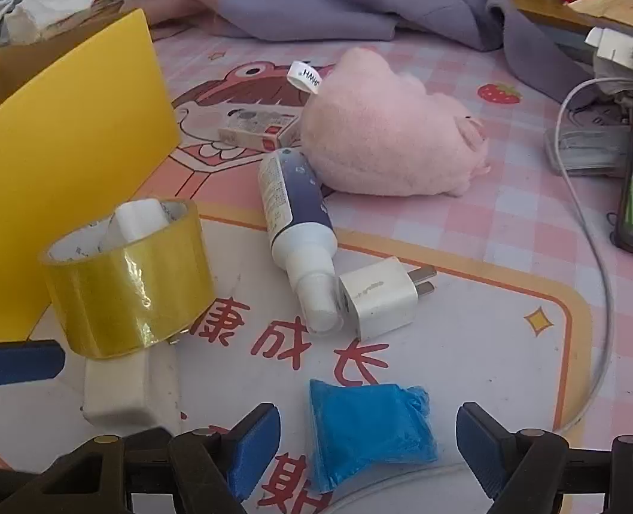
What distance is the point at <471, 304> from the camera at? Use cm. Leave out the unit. 20.7
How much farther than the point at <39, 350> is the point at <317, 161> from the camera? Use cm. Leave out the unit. 7.2
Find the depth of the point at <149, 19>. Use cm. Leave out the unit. 50.5
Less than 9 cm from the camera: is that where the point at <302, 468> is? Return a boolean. False
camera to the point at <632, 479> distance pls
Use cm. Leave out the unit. 5.6
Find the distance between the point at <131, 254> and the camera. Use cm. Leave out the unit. 16.1
